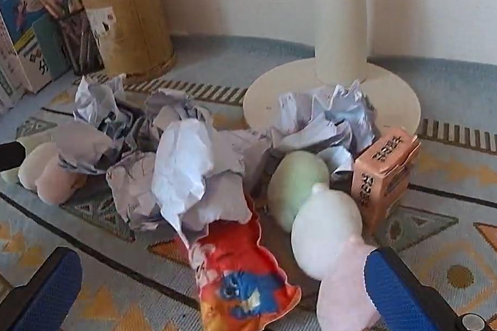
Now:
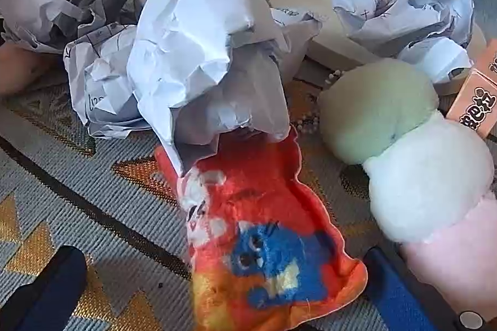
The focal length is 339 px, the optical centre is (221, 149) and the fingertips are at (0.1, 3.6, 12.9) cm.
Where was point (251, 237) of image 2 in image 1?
[231, 278]
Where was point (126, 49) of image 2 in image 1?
[149, 174]
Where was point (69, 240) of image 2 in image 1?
[123, 295]
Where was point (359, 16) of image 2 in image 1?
[284, 132]
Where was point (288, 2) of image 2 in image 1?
[257, 117]
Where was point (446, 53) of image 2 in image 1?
[344, 154]
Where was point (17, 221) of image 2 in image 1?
[86, 287]
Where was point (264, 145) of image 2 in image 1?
[238, 225]
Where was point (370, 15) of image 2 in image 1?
[291, 131]
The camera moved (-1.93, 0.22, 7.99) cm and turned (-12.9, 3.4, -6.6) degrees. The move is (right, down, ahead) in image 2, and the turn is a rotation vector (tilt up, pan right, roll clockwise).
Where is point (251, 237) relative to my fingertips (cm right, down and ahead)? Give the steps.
Match in image 1: (231, 278)
Lens distortion: small
Without the rotation = (231, 278) rotated by (12.9, -3.4, 6.6) degrees = (201, 196)
Shift in x = 201 − 251 = -50 px
Pixels from centre = 201 − 221 = -20 px
Depth = (focal length × move right − pixels from centre × move ahead) ÷ shift = (339 × (-1.93) − (-20) × 7.99) ÷ (-50) = (-654.27 − (-159.8)) ÷ (-50) = -494.47 ÷ (-50) = 9.9 cm
Right of the camera = (x − centre x) × depth ÷ focal length = (251 − 221) × 9.9 ÷ 339 = 0.9 cm
Down from the camera = (y − centre y) × depth ÷ focal length = (237 − 149) × 9.9 ÷ 339 = 2.6 cm
Offset = (right, down, depth) − fingertips = (0.9, 2.6, 9.9) − (0.1, 3.6, 12.9) = (0.8, -1.0, -3.0) cm
Between the fingers? maybe
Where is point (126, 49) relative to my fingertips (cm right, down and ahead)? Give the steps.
Match in image 1: (149, 174)
Lens distortion: too large to triangulate
Estimated depth ≈ 12.9 cm
Right of the camera ≈ -3.8 cm
Down from the camera ≈ -4.0 cm
Offset = (right, down, depth) − fingertips = (-3.8, -4.0, 12.9) − (0.1, 3.6, 12.9) = (-3.9, -7.6, 0.0) cm
Between the fingers? no
